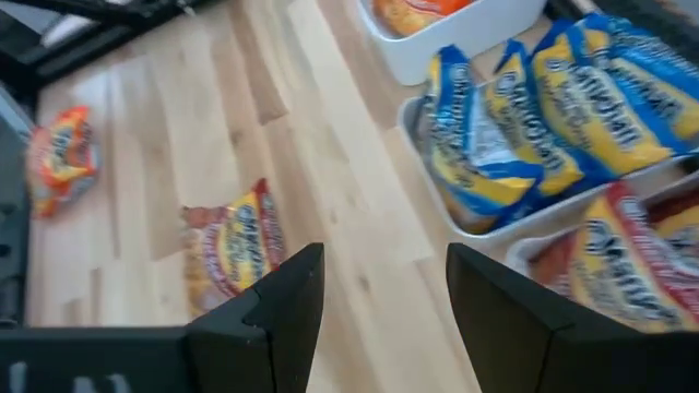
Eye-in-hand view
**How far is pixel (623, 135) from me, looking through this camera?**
24.0 centimeters or so.

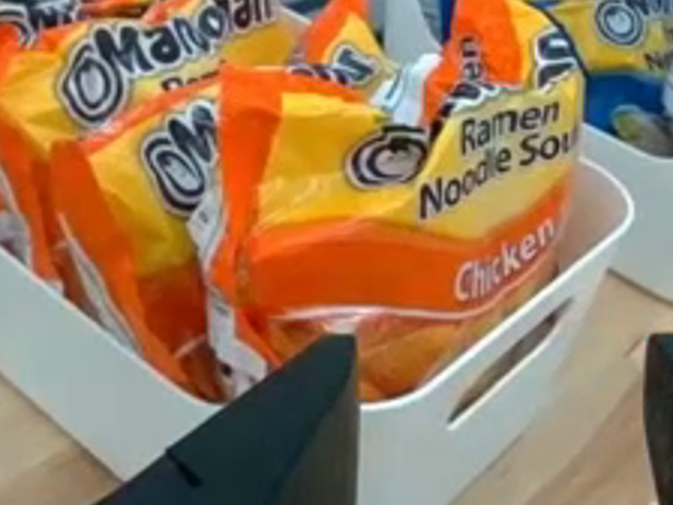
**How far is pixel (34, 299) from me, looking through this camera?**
26.2 centimeters or so.

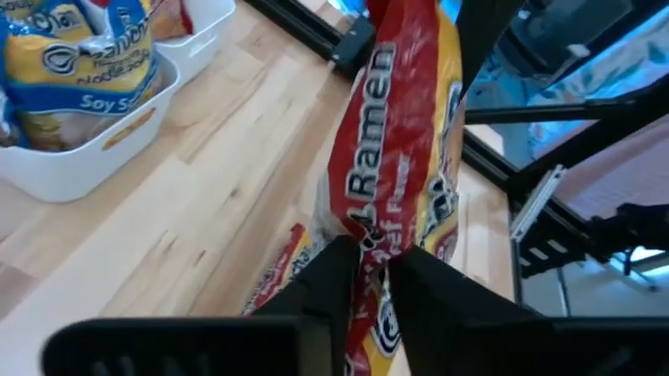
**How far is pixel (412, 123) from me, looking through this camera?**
8.9 centimeters or so.

